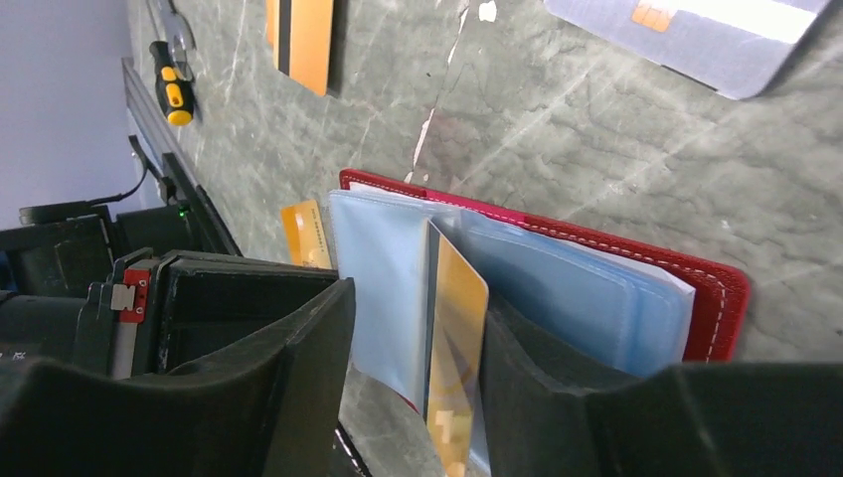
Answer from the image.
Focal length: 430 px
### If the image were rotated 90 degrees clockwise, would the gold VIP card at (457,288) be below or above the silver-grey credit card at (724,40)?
above

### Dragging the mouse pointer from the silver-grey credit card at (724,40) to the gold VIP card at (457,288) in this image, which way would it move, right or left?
left

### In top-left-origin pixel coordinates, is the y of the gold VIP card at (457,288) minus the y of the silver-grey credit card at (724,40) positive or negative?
positive

